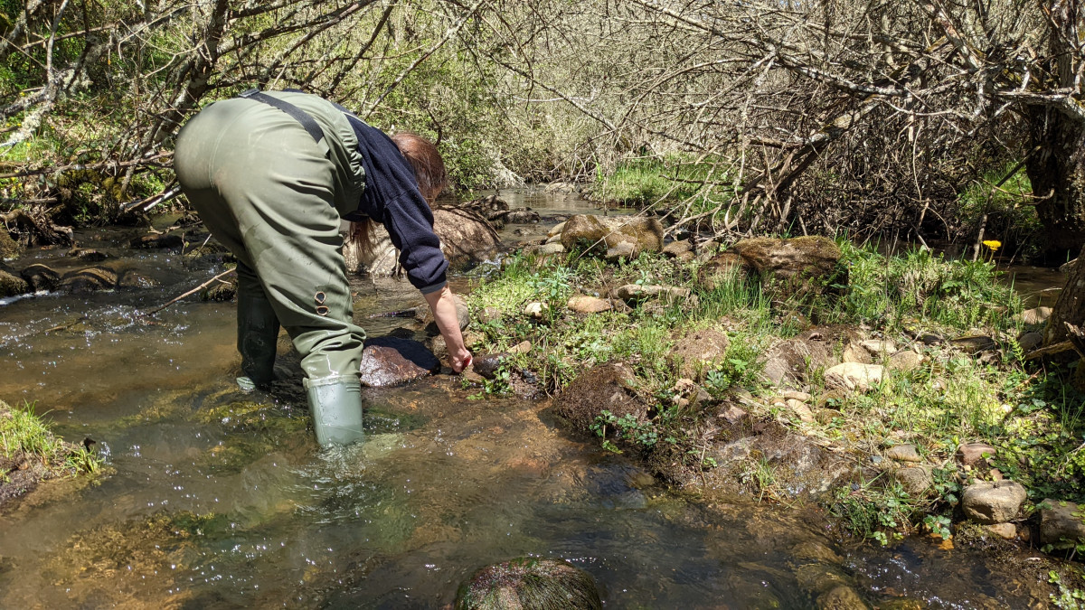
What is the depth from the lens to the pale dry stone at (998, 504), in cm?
257.4
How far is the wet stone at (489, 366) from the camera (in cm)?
405.5
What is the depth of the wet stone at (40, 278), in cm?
579.7
